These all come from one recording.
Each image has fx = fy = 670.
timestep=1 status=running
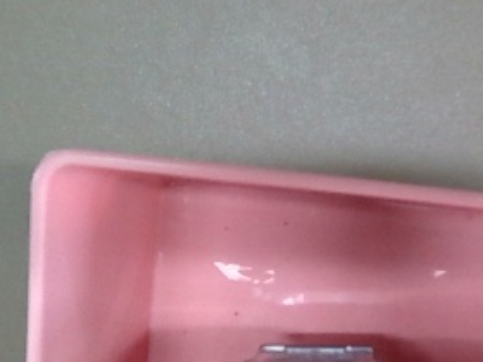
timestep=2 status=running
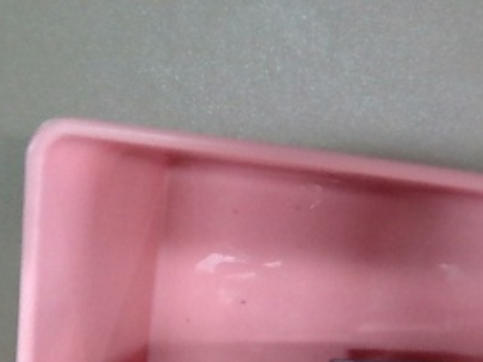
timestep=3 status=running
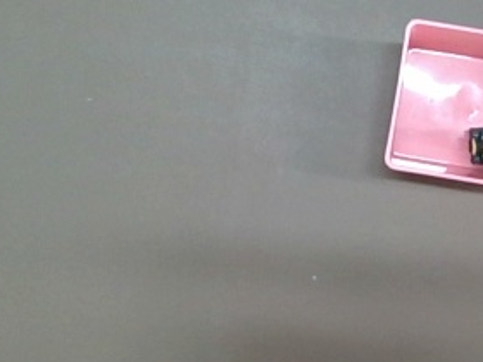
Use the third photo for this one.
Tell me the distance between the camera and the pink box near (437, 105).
0.540 m
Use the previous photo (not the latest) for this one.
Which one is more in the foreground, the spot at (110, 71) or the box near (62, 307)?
the box near (62, 307)
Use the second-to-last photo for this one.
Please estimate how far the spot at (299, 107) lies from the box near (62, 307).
0.089 m
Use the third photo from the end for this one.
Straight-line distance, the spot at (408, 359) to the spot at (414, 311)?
0.016 m
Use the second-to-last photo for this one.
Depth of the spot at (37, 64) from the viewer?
0.210 m
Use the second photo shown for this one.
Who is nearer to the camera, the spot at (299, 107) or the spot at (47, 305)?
the spot at (47, 305)
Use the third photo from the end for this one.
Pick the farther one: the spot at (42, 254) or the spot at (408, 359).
the spot at (408, 359)
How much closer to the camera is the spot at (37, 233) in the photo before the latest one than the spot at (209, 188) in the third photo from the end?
0.080 m
